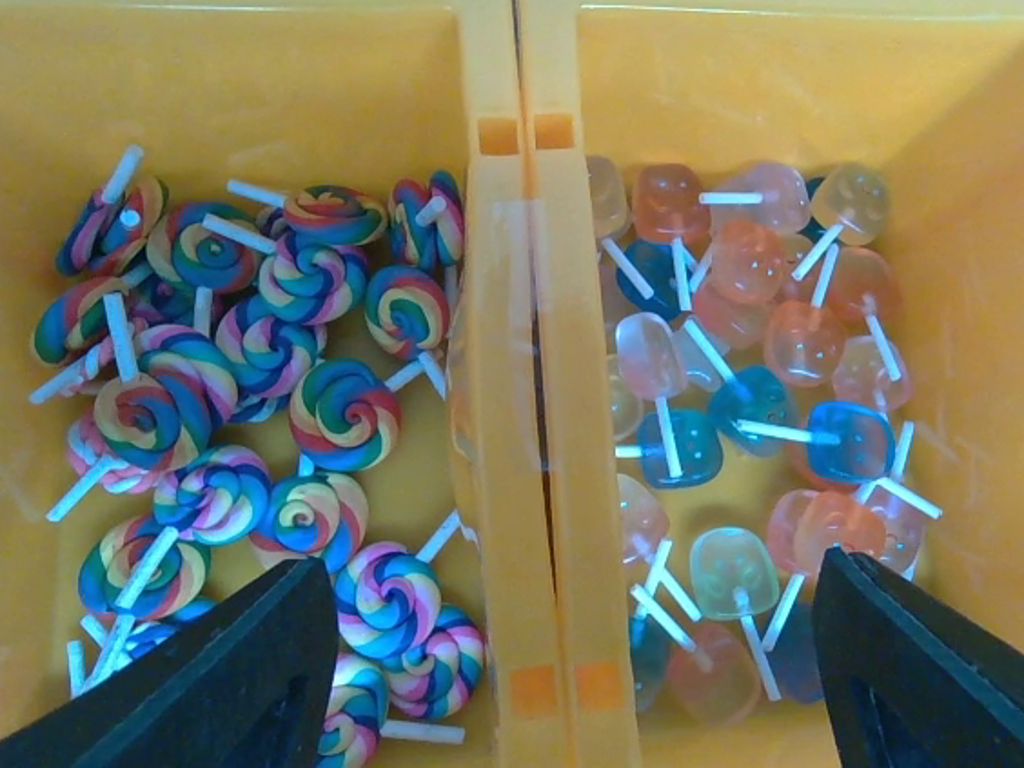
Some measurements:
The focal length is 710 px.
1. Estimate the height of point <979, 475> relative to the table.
Approx. 0.7 in.
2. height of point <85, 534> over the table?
Approx. 0.0 in.
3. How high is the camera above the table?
Approx. 7.4 in.
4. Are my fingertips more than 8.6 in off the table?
No.
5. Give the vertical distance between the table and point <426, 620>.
Approx. 0.0 in.
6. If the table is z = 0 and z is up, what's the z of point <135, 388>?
Approx. 0.6 in.
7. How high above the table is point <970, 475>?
Approx. 0.6 in.
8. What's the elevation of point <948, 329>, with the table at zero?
Approx. 0.7 in.
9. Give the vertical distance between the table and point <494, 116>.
Approx. 2.8 in.
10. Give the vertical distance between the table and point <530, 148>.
Approx. 2.8 in.
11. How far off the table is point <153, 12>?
Approx. 2.7 in.
